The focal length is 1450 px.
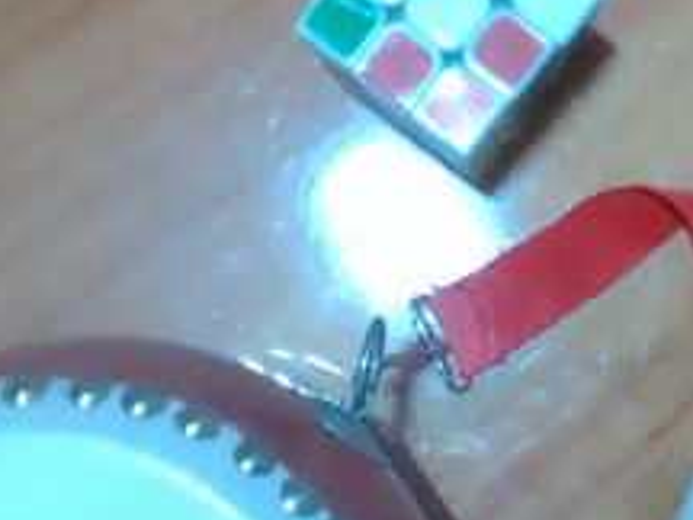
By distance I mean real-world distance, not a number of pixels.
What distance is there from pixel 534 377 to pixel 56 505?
0.15 meters

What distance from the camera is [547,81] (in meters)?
0.39

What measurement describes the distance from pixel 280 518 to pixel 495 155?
0.467 ft

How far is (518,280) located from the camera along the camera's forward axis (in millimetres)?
404

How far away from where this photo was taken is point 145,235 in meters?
0.42

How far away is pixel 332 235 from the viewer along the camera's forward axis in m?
0.41

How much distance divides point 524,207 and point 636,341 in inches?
1.94

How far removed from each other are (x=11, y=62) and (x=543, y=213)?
0.16 meters

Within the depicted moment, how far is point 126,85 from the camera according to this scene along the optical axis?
42.5 centimetres

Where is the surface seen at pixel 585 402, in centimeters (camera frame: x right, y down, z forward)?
(6.7, 4.0, 40.2)

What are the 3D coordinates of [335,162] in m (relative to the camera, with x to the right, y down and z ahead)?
(-0.003, -0.028, 0.416)

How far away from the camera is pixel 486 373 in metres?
0.41

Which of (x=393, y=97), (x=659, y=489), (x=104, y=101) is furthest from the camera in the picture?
(x=104, y=101)

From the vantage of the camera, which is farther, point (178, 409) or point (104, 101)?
point (104, 101)

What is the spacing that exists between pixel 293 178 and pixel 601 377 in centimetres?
10.4

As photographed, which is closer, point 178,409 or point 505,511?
point 178,409

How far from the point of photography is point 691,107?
15.91 inches

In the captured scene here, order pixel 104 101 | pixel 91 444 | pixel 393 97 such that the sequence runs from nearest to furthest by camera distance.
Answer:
1. pixel 91 444
2. pixel 393 97
3. pixel 104 101

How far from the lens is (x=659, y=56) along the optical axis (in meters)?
0.41

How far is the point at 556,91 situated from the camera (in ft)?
1.34

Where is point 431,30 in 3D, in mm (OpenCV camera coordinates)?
(21, -56, 357)

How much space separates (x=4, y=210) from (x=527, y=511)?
6.83 inches

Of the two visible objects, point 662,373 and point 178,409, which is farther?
point 662,373
